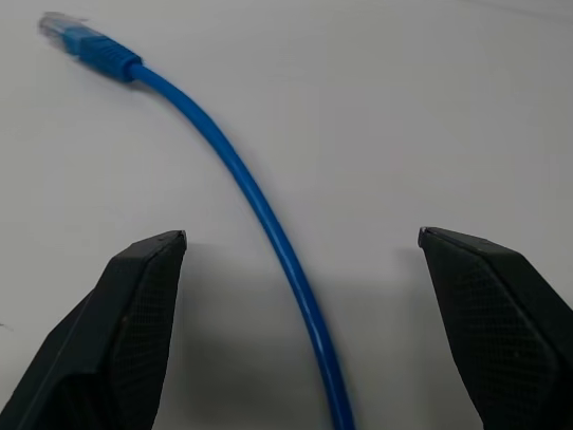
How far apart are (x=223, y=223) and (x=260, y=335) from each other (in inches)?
1.31

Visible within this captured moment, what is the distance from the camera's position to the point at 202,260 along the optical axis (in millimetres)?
112

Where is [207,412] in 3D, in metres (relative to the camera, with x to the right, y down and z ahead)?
(-0.018, 0.045, 0.094)

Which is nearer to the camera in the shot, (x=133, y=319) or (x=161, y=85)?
(x=133, y=319)

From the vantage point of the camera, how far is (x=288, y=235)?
120 millimetres

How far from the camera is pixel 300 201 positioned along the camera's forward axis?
127 mm

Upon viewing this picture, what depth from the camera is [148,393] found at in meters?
0.072

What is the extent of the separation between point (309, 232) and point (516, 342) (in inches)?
2.50

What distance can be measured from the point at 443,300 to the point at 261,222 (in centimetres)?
4.9

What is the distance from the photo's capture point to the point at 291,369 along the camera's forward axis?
0.103 metres

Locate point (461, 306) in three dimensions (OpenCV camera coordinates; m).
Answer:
(0.034, 0.018, 0.084)

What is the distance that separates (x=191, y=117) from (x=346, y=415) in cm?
9.3

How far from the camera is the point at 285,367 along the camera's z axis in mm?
103

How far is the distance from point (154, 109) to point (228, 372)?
0.091 m

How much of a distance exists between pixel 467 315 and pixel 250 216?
6.3 cm

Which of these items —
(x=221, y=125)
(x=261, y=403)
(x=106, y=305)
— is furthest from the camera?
(x=221, y=125)

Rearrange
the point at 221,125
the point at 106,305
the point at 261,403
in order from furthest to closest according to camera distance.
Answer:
1. the point at 221,125
2. the point at 261,403
3. the point at 106,305

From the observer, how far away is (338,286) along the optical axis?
11.4cm

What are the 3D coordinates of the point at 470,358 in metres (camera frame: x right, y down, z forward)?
(0.034, 0.027, 0.079)

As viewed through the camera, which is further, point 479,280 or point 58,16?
point 58,16

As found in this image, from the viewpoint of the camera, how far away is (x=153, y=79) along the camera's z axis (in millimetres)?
134

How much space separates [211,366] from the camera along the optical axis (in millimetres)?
99

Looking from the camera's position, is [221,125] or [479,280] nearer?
[479,280]
